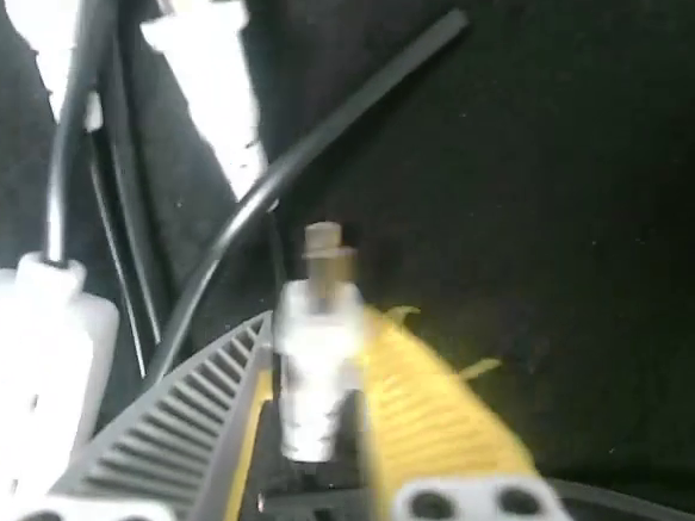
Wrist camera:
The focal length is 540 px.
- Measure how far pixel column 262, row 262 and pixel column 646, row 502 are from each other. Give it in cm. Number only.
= 11.2
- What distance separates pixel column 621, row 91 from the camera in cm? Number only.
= 10.9
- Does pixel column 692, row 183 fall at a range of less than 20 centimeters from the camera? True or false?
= true
